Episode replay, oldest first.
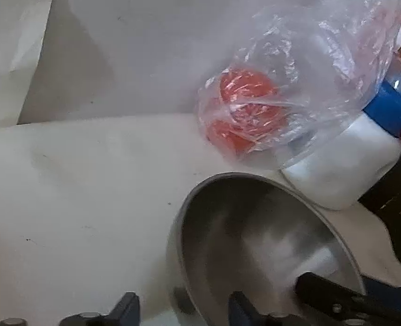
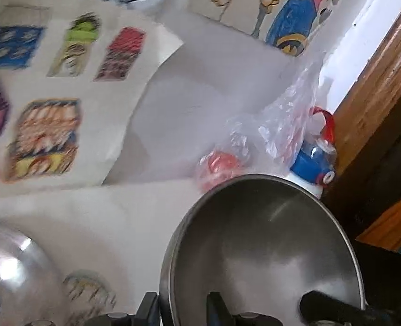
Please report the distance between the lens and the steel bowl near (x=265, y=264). 17.4 centimetres
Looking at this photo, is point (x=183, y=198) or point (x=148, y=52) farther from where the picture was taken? Point (x=183, y=198)
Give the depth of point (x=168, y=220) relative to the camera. 44.1 centimetres
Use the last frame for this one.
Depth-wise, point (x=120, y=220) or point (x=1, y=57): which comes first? Point (x=1, y=57)
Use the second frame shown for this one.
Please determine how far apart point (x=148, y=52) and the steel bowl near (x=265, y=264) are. 25.7 centimetres
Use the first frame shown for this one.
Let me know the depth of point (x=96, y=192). 20.6 centimetres
